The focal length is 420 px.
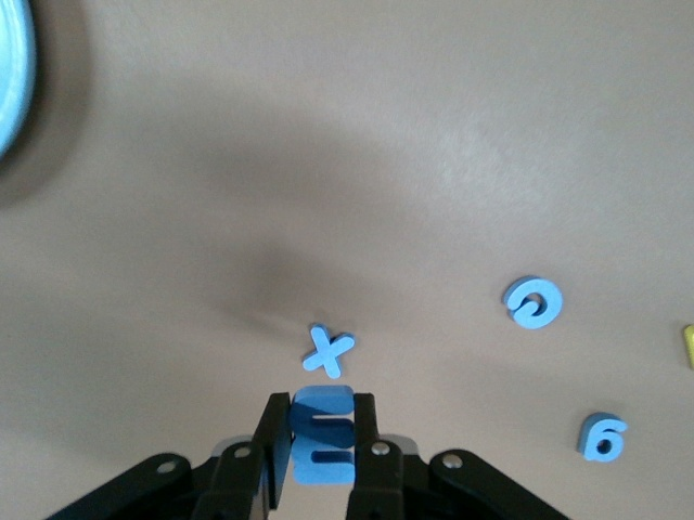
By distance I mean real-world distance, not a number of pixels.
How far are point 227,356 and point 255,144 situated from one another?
0.140 meters

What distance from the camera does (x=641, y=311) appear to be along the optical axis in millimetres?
260

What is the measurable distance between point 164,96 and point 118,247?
0.099 m

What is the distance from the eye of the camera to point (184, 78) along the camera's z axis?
0.240 m

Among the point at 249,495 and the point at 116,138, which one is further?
the point at 116,138

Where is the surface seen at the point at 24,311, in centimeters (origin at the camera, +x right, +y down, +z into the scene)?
(-22.0, 3.4, 28.2)

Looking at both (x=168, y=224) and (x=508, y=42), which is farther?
(x=168, y=224)

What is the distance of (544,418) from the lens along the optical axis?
11.06 inches

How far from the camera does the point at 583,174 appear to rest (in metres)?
0.242

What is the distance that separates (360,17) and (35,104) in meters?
0.198

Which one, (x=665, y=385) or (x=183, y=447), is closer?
(x=665, y=385)

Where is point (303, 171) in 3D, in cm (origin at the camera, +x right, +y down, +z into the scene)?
(-2.7, -5.4, 25.0)

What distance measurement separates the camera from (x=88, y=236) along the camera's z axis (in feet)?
0.874

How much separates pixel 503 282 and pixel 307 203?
0.130 m

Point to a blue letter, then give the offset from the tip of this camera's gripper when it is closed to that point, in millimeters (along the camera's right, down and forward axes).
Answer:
(323, 434), offset (2, 0, -21)

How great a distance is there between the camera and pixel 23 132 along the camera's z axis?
25.2 cm

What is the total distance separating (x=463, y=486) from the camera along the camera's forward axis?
0.323 ft

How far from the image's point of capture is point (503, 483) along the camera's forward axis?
9.9cm
